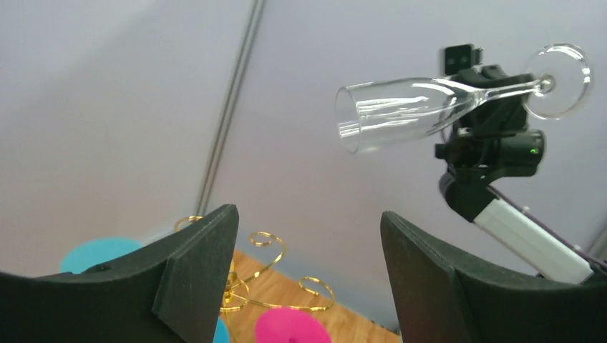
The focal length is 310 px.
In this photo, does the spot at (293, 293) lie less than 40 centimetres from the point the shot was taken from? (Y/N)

N

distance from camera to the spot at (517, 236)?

46.0 centimetres

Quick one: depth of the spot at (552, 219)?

74.1 centimetres

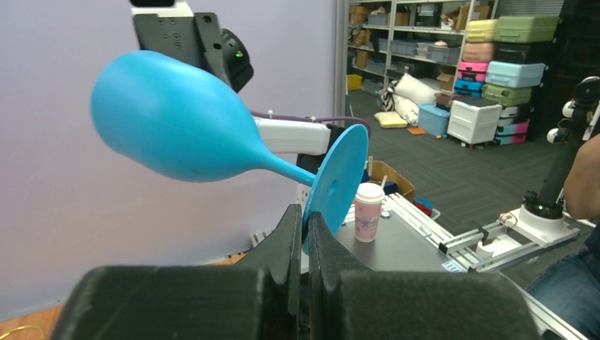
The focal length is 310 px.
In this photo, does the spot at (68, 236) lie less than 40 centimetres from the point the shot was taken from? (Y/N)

N

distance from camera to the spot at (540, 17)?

308.3 centimetres

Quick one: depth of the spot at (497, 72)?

344.5 centimetres

